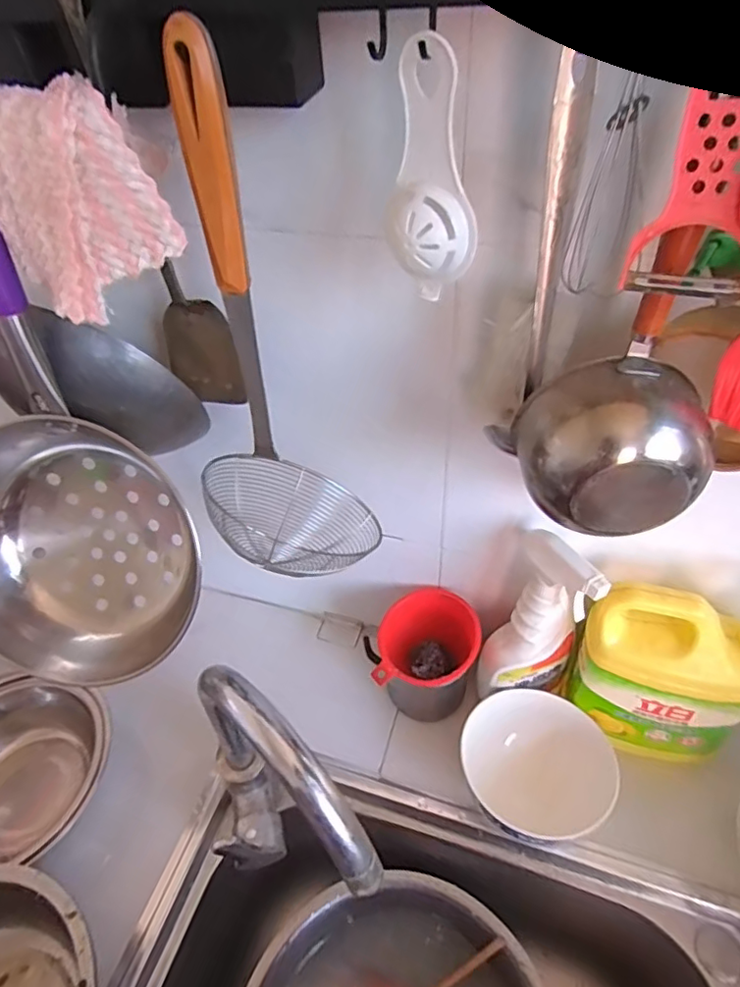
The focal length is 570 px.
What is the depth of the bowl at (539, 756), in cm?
54.7
